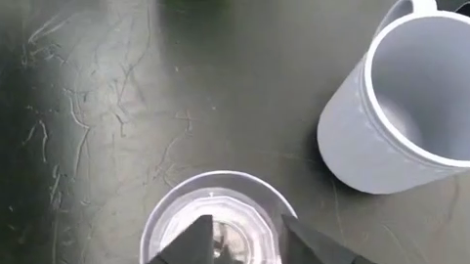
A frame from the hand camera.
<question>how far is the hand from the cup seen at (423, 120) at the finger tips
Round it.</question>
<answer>18 cm.</answer>
